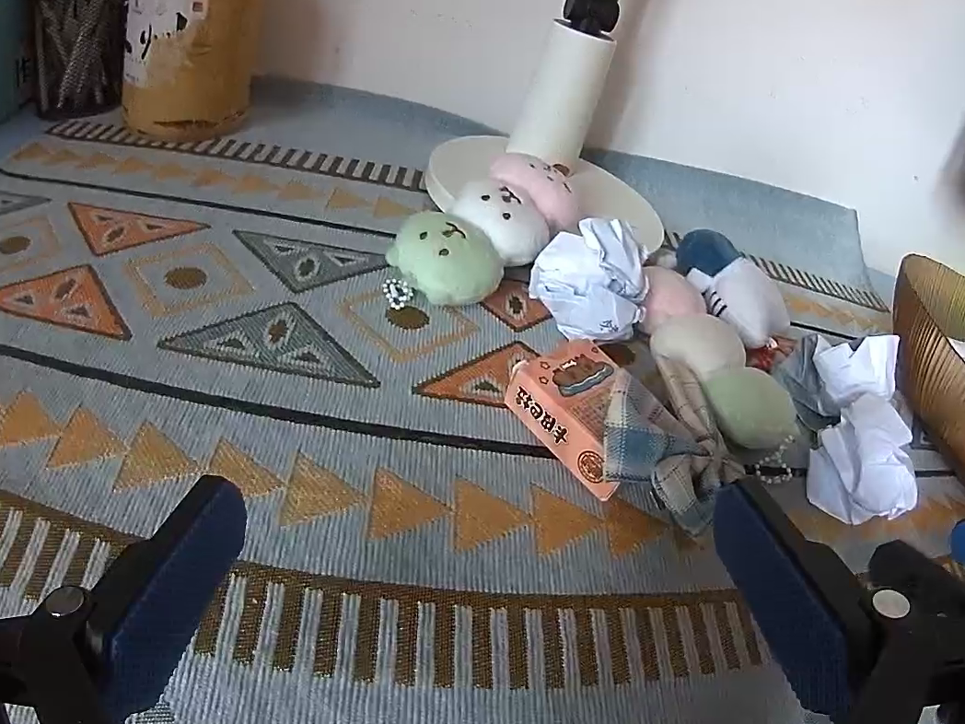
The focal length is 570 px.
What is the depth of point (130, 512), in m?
0.138
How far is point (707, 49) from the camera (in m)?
0.388
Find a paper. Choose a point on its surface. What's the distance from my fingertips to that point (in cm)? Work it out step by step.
Where the fingertips would meet: at (473, 466), depth ~ 13.1 cm
Paper: at (590, 274), depth ~ 23.4 cm
Ahead = object depth - fingertip depth = 23.4 - 13.1 = 10.3 cm
Right of the fingertips ~ 4.9 cm
Down from the fingertips ~ -5.3 cm
Total distance = sqrt(ahead**2 + right**2 + down**2) = sqrt(10.3**2 + 4.9**2 + (-5.3)**2) = 12.6 cm
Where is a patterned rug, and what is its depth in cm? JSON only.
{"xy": [452, 673], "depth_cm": 13.1}
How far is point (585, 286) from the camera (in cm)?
23.5
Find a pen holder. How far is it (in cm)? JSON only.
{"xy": [78, 25], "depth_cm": 28.8}
